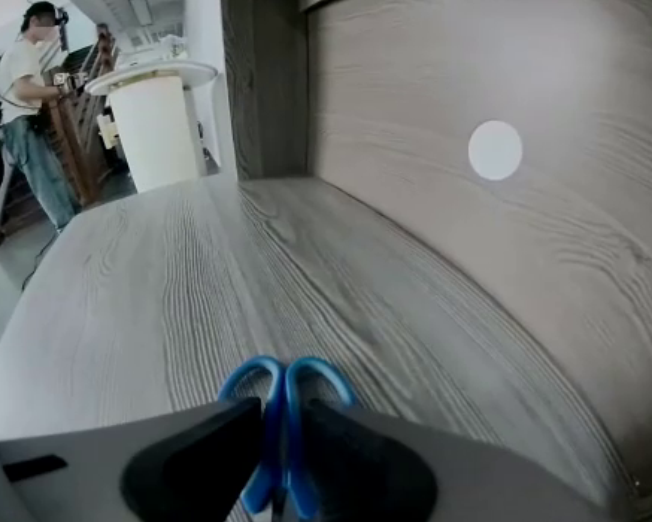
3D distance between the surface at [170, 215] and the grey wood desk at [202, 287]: 17.0 centimetres
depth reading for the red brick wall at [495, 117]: no red brick wall in this image
